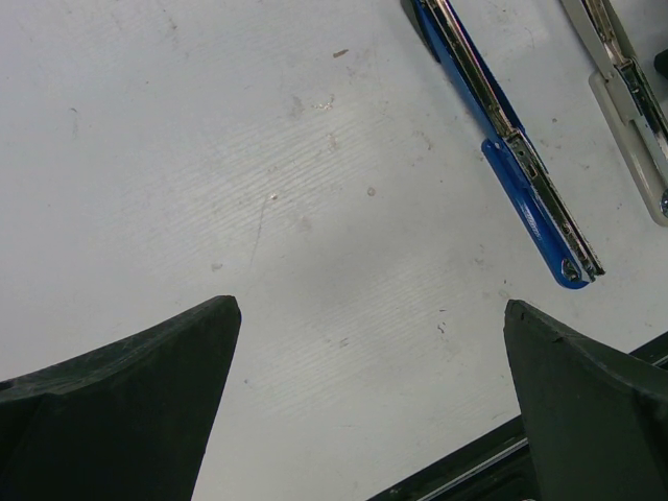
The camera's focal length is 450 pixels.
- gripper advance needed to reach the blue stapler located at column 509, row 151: 0.206 m.
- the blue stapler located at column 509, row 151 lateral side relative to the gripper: Right.
